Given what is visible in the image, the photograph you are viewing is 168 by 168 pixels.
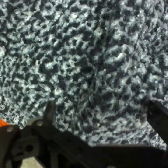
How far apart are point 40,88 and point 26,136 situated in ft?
0.316

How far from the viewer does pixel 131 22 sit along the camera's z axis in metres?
0.158

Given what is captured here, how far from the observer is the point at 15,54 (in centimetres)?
20.5

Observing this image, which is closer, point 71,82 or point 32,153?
point 32,153

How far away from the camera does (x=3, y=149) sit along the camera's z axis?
87mm

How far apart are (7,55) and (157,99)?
178mm

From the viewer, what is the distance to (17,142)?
0.102 meters

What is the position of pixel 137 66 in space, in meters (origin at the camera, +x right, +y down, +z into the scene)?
(0.051, -0.017, 0.171)

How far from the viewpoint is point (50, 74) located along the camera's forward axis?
191mm

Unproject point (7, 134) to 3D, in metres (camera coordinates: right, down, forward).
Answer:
(-0.046, 0.030, 0.099)

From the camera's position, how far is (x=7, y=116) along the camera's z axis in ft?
0.893

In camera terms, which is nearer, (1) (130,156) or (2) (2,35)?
(1) (130,156)

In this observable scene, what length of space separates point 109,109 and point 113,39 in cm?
6.6

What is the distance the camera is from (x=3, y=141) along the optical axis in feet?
0.304

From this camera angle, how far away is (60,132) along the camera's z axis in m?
0.098

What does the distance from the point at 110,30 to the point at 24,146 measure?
0.123 meters

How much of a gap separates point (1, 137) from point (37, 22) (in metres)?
0.138

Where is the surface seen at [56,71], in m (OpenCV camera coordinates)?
(-0.031, -0.014, 0.190)

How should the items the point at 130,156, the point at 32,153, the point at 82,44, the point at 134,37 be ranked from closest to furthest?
1. the point at 130,156
2. the point at 32,153
3. the point at 134,37
4. the point at 82,44

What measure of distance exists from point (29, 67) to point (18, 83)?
0.025 meters

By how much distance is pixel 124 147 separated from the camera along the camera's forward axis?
97mm

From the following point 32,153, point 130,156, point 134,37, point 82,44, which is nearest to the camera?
point 130,156
